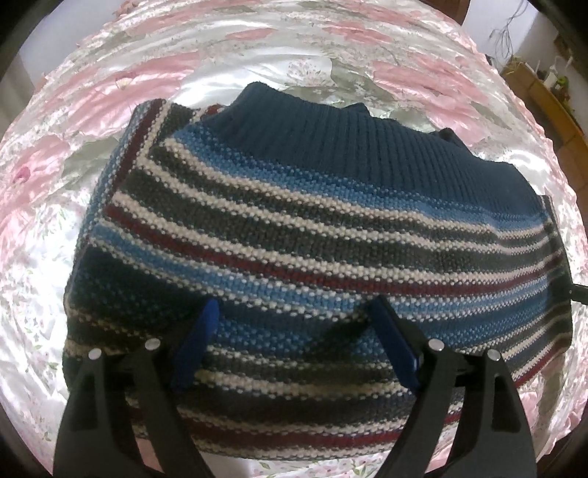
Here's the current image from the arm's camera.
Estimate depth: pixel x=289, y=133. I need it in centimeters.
14.8 centimeters.
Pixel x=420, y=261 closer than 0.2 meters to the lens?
Yes.
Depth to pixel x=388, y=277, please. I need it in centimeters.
12.0 centimeters.
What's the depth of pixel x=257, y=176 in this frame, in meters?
0.134 meters.
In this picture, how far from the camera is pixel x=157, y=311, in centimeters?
9.2 centimeters.
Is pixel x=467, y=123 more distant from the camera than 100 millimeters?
Yes.
